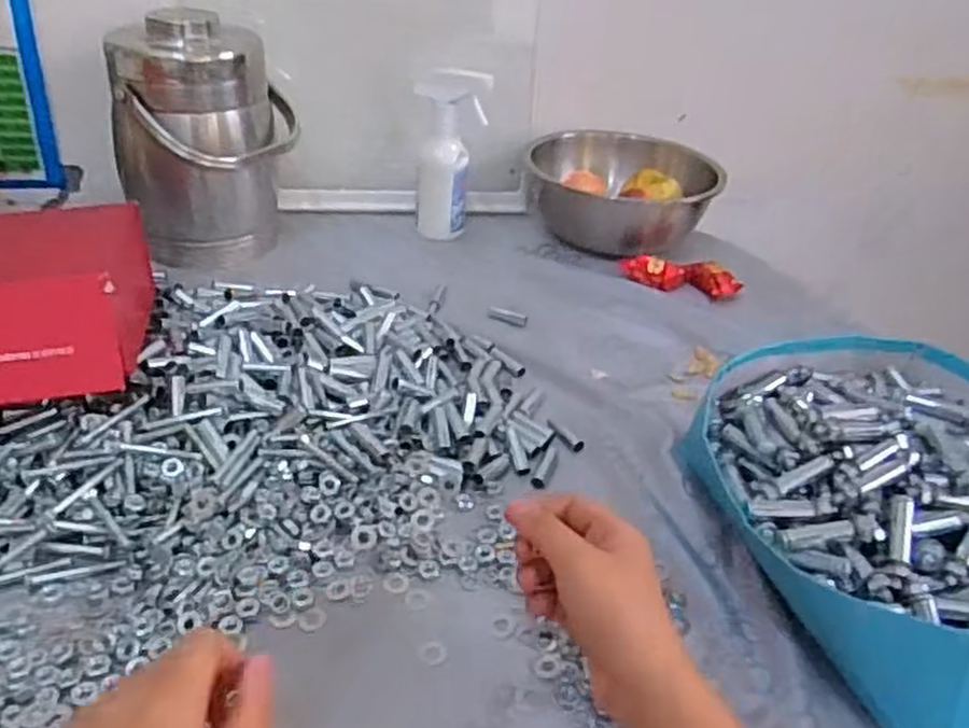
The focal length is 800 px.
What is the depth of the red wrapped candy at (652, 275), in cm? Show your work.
Edge pixels: (619, 262), (685, 282)
Real size ≈ 7.6 cm
Size in the image = √((685 - 619)² + (282 - 262)²) = 69 px
Depth = focal length × real size / size in the image = 800 × 7.6 / 69 = 88.1 cm
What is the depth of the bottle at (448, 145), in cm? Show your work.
Edge pixels: (453, 69), (453, 239)
Real size ≈ 19.5 cm
Size in the image = 239 - 69 = 170 px
Depth = focal length × real size / size in the image = 800 × 19.5 / 170 = 91.8 cm
